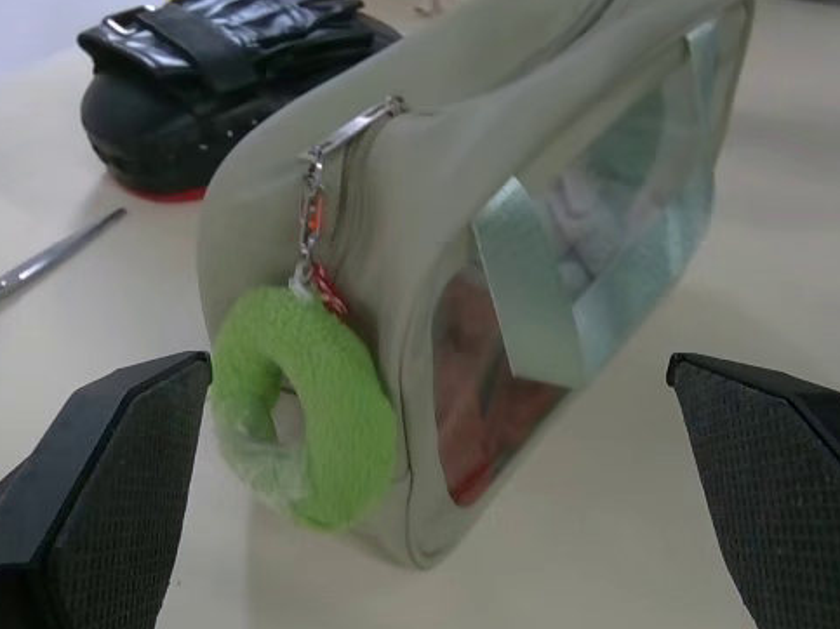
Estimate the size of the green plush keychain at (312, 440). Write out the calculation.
Actual size ≈ 6.8 cm
Opposite edges: (250, 290), (347, 525)
Apparent size = √((347 − 250)² + (525 − 290)²) = 254 px
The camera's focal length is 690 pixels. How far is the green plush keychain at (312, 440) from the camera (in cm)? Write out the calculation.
Distance from the camera = focal length × actual size ÷ apparent size = 690 × 6.8 ÷ 254 = 18.5 cm
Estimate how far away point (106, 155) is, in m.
0.416
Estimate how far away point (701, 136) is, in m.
0.279
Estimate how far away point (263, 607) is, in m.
0.245
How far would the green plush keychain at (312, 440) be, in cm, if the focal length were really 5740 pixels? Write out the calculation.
Distance from the camera = focal length × actual size ÷ apparent size = 5740 × 6.8 ÷ 254 = 153.7 cm
